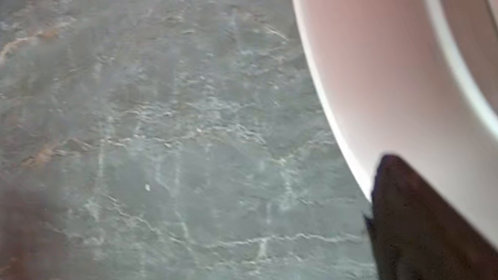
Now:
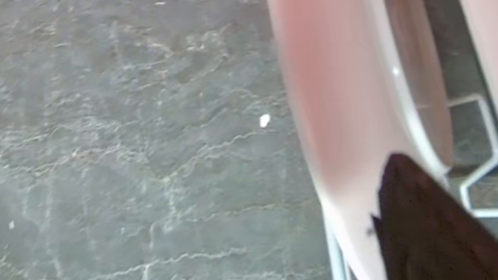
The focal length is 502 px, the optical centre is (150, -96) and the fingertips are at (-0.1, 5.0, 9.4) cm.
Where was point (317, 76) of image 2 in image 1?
[356, 62]
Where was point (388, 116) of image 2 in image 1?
[458, 105]
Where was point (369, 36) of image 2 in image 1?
[424, 19]
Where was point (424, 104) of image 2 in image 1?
out of view
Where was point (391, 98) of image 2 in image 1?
[456, 85]
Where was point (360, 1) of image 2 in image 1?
out of view
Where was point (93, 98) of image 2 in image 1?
[215, 80]
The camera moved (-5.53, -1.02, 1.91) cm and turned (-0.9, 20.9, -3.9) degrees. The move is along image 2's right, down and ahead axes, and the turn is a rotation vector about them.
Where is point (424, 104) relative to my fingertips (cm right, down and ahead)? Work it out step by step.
Match in image 1: out of view, so can't triangulate
Depth ≈ 18.7 cm
Right of the camera ≈ 10.2 cm
Down from the camera ≈ 7.0 cm
Offset = (right, down, depth) - fingertips = (10.2, 7.0, 18.7) - (-0.1, 5.0, 9.4) = (10.3, 2.0, 9.3) cm
Between the fingers? no
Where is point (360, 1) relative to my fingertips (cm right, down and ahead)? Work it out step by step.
Match in image 1: out of view, so can't triangulate
Depth ≈ 17.0 cm
Right of the camera ≈ 7.1 cm
Down from the camera ≈ 3.1 cm
Offset = (right, down, depth) - fingertips = (7.1, 3.1, 17.0) - (-0.1, 5.0, 9.4) = (7.2, -1.9, 7.6) cm
Between the fingers? no
